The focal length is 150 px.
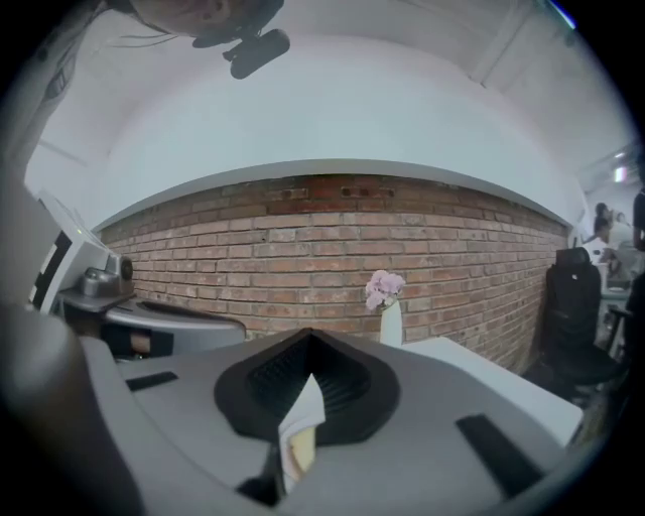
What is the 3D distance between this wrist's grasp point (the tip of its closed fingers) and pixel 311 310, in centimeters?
46.7

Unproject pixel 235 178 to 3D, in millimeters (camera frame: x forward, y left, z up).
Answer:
(518, 326, 304)

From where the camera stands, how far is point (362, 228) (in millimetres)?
566

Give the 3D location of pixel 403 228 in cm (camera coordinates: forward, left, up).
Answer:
(55.9, -34.0, 11.2)

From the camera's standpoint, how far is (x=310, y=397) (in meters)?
0.296

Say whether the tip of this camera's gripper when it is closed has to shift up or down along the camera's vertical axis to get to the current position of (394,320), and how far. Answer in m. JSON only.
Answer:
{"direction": "down", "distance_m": 0.154}

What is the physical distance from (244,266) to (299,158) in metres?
0.448

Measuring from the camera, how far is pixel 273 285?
562mm

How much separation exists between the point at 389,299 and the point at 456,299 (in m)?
0.407

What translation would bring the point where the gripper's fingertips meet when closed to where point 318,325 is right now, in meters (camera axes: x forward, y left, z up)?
(0.436, -0.009, -0.205)

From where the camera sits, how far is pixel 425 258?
1.792 feet

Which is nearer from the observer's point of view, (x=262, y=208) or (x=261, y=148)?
(x=261, y=148)

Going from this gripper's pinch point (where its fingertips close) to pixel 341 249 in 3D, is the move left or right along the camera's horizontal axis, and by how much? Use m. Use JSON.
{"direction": "right", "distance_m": 0.091}

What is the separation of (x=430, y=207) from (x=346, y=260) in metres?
0.450

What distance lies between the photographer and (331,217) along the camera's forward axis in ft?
1.881

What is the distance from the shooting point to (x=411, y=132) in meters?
0.447

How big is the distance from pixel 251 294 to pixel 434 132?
102.3 cm

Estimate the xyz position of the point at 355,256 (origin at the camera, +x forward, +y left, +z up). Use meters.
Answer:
(0.560, -0.137, -0.001)

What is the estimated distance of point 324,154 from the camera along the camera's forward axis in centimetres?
44.9

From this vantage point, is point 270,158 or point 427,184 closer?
point 270,158

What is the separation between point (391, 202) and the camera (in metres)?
0.568

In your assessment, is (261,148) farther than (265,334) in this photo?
No

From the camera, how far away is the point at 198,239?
59.0cm

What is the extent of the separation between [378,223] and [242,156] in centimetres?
56.7

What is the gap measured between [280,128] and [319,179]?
0.253m
